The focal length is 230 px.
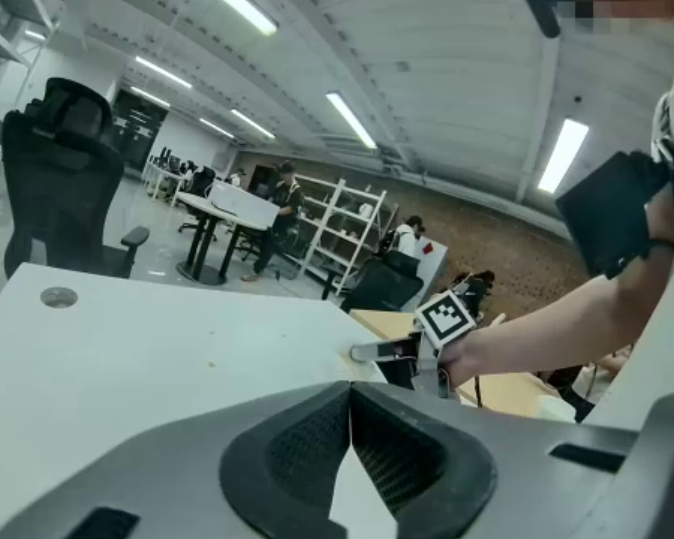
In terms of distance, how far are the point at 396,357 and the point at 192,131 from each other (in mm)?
6930

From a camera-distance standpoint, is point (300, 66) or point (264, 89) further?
point (264, 89)

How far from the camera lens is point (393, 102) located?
255.2 centimetres

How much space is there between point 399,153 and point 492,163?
4.842ft

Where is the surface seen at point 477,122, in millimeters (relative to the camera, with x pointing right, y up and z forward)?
(1627, 1745, 2116)

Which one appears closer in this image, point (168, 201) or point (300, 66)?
point (300, 66)

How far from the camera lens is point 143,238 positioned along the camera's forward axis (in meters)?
0.862

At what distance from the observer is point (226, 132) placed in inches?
193.87

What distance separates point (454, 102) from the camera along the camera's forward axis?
2017 mm

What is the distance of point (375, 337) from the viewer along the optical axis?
2.168 ft

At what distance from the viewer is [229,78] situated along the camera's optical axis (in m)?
3.276

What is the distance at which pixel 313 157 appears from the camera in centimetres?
501.5

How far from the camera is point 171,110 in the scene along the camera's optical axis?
4344 mm

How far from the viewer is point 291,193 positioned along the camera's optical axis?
2.807 m

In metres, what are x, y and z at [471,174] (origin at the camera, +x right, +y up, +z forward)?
(2.240, 1.613, 3.300)

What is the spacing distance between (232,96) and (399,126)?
3735mm

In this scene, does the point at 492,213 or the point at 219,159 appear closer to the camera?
the point at 492,213

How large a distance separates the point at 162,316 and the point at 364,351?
0.333 metres

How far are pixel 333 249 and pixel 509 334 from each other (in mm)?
4151

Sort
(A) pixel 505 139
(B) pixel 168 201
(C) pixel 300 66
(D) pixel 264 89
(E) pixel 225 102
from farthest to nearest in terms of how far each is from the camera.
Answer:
(B) pixel 168 201 > (E) pixel 225 102 > (D) pixel 264 89 > (C) pixel 300 66 > (A) pixel 505 139

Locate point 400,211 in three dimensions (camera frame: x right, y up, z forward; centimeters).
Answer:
(120.5, 110.3, 413.3)

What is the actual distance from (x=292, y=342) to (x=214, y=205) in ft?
7.025

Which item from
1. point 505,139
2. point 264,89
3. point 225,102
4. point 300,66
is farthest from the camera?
point 225,102
